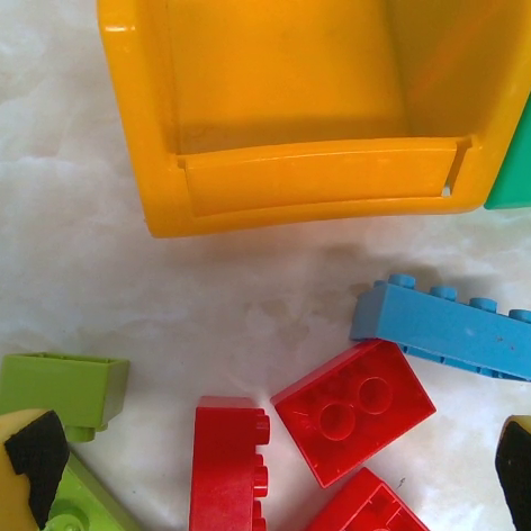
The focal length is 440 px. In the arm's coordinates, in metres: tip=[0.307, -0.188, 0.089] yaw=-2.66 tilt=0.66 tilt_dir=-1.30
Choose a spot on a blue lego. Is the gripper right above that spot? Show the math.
Blue lego: pixel (444, 331)
Spot straight below the gripper: (255, 409)
Error right in the image ≈ 0.064 m
Error up in the image ≈ 0.025 m
Image right, in the arm's axes = (cos(yaw), sin(yaw)) = (cos(-2.66), sin(-2.66)) = (-0.886, -0.463)
Image up, in the arm's axes = (-sin(yaw), cos(yaw)) = (0.463, -0.886)
Move = error right × image right + error up × image up = 0.064 × (-0.886, -0.463) + 0.025 × (0.463, -0.886) = (-0.045, -0.052) m
Target = tip + move = (0.307, -0.188) + (-0.045, -0.052) = (0.262, -0.240) m
Length of the move = √((-0.045)² + (-0.052)²) = 0.069 m
Lined up (within 0.02 m)? 0.069 ≥ 0.02, so no
